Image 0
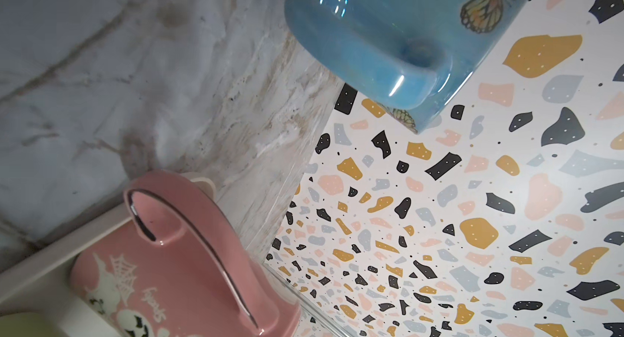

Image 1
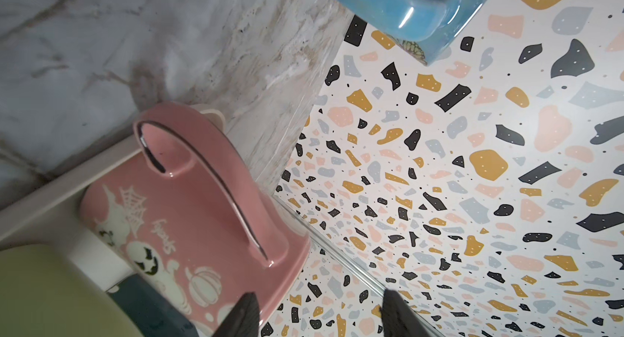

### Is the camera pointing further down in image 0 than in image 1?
no

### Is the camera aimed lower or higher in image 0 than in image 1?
higher

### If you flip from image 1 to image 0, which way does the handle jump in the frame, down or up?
down

